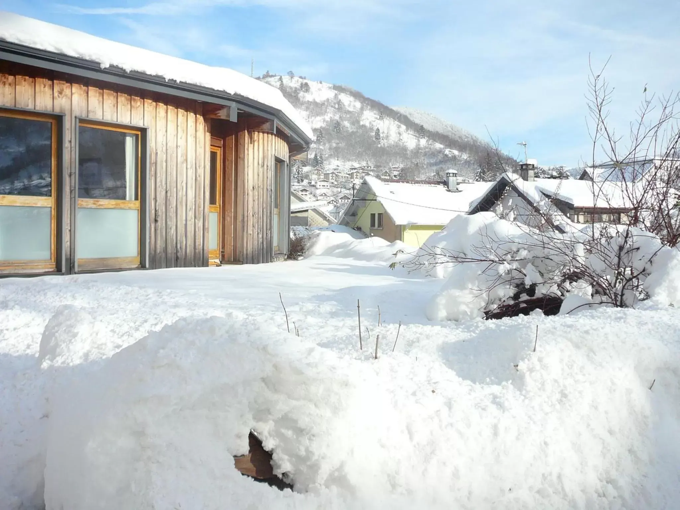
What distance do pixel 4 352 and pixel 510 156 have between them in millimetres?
4553

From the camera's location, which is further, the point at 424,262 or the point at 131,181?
the point at 424,262

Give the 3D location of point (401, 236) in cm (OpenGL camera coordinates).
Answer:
(379, 115, -3023)

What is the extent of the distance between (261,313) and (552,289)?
2463 millimetres

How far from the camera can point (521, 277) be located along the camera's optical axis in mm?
4207

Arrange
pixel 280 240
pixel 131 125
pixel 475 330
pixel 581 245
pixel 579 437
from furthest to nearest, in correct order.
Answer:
pixel 280 240
pixel 131 125
pixel 581 245
pixel 475 330
pixel 579 437

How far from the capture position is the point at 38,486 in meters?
2.21

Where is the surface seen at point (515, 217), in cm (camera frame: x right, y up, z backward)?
(210, 44, -592)

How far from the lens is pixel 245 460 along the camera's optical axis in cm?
189

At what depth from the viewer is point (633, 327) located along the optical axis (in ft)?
9.17

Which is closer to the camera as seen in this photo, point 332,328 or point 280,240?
point 332,328

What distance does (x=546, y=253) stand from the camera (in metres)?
4.16

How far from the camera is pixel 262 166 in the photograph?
8.77 metres

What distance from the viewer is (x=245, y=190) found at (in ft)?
27.7

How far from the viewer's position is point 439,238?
8609 millimetres

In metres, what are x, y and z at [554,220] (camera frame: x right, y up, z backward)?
(2.15, 0.35, -4.95)

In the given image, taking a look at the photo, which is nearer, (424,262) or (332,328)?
(332,328)

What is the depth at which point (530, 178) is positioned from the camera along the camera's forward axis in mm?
23891

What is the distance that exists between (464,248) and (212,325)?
551 centimetres

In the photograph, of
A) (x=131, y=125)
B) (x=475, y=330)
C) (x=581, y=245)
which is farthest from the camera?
(x=131, y=125)

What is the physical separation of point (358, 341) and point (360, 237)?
99.8 feet

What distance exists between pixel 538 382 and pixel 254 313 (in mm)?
2171

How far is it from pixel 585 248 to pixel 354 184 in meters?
33.7
